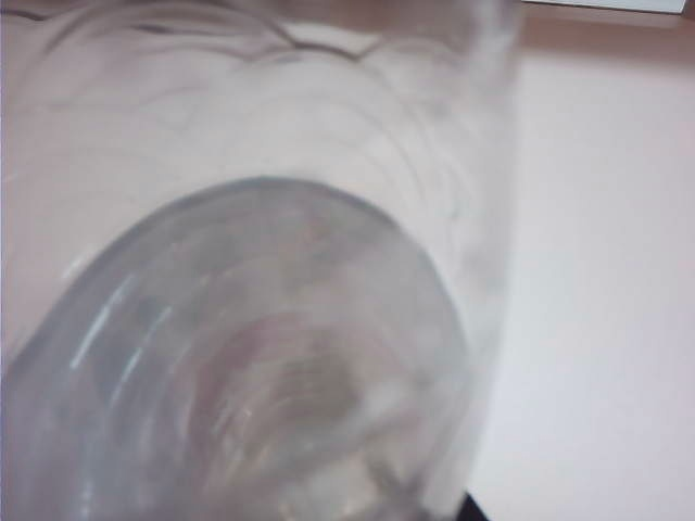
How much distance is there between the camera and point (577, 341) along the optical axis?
0.220 m

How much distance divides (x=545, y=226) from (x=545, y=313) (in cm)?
6.0

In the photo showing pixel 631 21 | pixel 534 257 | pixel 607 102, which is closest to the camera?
pixel 534 257

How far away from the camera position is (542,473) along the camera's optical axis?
183 mm

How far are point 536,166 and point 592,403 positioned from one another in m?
0.158

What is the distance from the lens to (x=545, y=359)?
0.704ft

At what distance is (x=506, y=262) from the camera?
0.255m

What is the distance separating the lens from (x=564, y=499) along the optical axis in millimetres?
176

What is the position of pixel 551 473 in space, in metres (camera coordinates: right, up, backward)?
(0.072, -0.079, -0.182)

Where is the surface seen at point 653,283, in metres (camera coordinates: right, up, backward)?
(0.144, -0.012, -0.240)

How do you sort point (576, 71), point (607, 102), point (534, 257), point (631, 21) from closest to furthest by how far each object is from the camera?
point (534, 257), point (607, 102), point (576, 71), point (631, 21)

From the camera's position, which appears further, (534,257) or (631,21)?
(631,21)

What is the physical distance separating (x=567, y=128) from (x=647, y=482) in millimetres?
231

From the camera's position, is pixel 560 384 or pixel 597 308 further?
pixel 597 308

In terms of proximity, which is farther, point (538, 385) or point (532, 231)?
point (532, 231)

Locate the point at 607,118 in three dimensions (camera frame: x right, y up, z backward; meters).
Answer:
(0.172, 0.095, -0.337)

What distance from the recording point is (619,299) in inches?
9.23

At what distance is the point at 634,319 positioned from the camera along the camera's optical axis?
22.6 centimetres

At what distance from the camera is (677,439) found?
0.188m

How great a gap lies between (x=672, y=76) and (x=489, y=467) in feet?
1.118

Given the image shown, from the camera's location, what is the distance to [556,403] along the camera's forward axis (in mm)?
201

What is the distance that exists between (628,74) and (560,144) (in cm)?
11.5

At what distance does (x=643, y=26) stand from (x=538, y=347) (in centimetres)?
36.6
